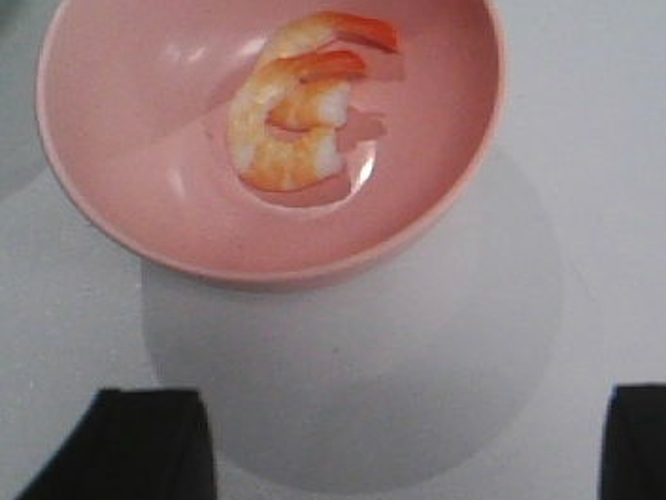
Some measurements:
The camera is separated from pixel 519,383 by 29.0cm.
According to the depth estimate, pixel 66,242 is 32.1cm from the camera.
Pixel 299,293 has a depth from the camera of 30.8cm.
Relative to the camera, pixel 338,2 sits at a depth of 32.0cm.
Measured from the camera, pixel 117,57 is 29.7cm away.
